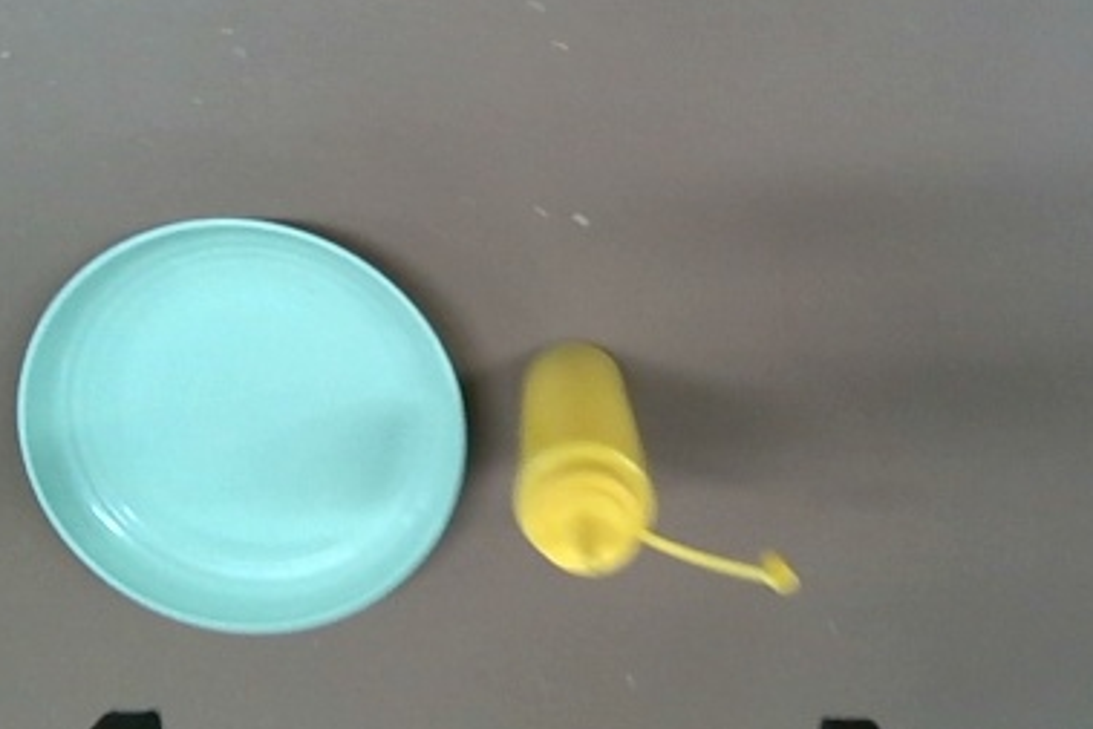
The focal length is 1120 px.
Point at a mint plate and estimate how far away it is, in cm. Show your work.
Pixel: (240, 422)
Edge pixels: (18, 426), (465, 426)
Size in the image = 465 - 18 = 447 px
Real size ≈ 20.0 cm
Distance = focal length × real size / size in the image = 1120 × 20.0 / 447 = 50.1 cm
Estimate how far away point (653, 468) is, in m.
0.542
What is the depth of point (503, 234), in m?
0.508
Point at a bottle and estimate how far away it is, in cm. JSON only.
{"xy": [583, 462], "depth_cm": 38.7}
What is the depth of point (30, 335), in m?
0.513
